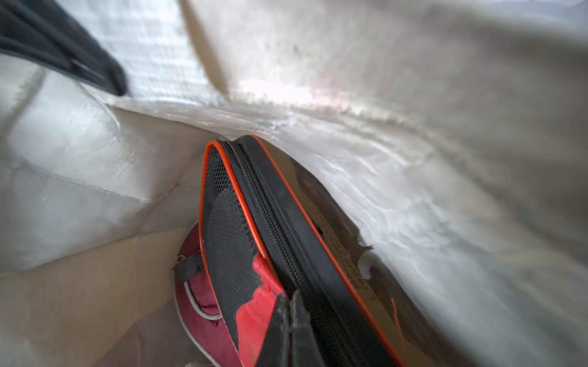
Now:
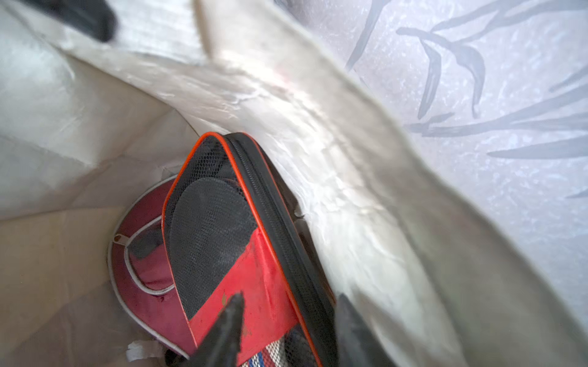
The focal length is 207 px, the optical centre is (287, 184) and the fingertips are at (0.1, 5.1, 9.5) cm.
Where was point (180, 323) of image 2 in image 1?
[231, 352]
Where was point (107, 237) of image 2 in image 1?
[171, 258]
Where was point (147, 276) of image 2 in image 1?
[203, 299]
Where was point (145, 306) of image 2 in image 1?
[201, 329]
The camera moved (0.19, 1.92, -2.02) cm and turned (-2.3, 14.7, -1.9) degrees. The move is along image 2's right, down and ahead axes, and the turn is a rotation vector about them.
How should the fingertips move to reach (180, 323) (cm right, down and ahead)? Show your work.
Match in image 1: (231, 352)
Lens distortion: small
With the camera's turn undone = (231, 352) rotated by (2.3, -14.7, 1.9) degrees = (165, 354)
Shift in y = 354 − 323 = 31 px
Pixels from centre = 354 − 184 = 170 px
Depth = (focal length × move down − pixels from centre × move ahead) / shift = (207 × 1.92 − 170 × (-2.02)) / 31 = (397.44 − (-343.4)) / 31 = 740.84 / 31 = 23.9 cm
Right of the camera ≈ -12.4 cm
Down from the camera ≈ 15.0 cm
Offset = (right, down, depth) − fingertips = (-12.4, 15.0, 23.9) − (0.1, 5.1, 9.5) = (-12.5, 9.9, 14.4) cm
Would closing now pinch that exact spot? no
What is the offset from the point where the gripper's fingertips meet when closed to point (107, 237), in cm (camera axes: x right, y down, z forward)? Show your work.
Match in image 1: (171, 258)
Lens distortion: small, but non-square pixels can throw off triangulation
Depth by eye ≈ 24.6 cm
Right of the camera ≈ -21.5 cm
Down from the camera ≈ 5.9 cm
Offset = (right, down, depth) − fingertips = (-21.5, 5.9, 24.6) − (0.1, 5.1, 9.5) = (-21.6, 0.8, 15.1) cm
Would closing now pinch that exact spot? no
